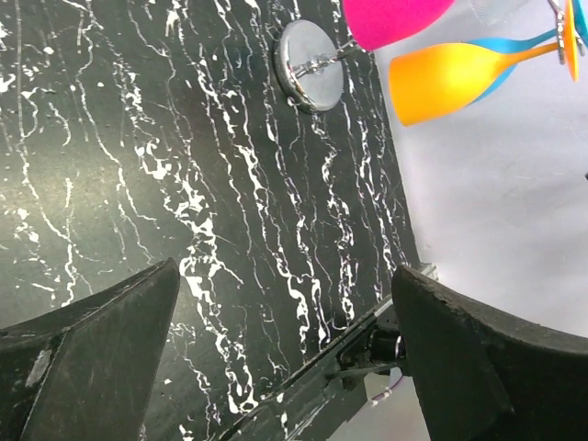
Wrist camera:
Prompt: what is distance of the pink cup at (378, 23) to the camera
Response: about 355 mm

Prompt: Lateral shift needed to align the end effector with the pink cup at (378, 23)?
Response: right: 90 mm

